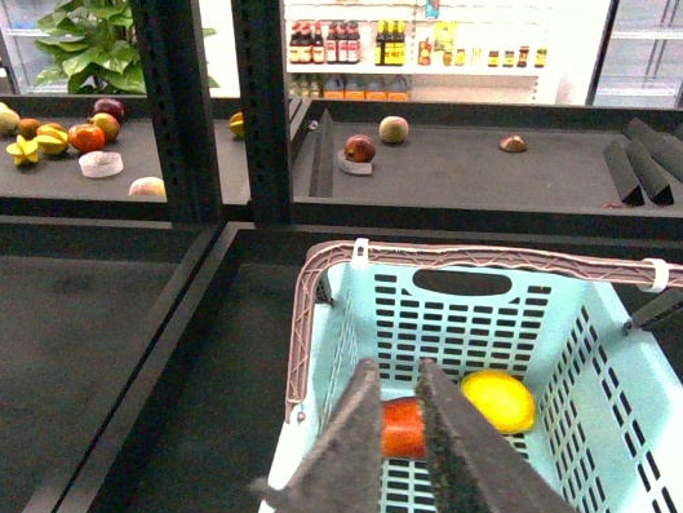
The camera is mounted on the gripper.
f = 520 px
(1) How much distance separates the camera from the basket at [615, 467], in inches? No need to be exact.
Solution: Maybe 16 inches.
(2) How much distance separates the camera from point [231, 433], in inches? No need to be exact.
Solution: Maybe 23 inches.
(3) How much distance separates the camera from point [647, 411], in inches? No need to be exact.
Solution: Maybe 15 inches.
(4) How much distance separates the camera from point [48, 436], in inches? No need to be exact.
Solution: Maybe 23 inches.
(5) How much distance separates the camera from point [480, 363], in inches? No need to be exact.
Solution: Maybe 24 inches.
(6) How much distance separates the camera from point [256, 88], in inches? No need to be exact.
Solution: Maybe 32 inches.
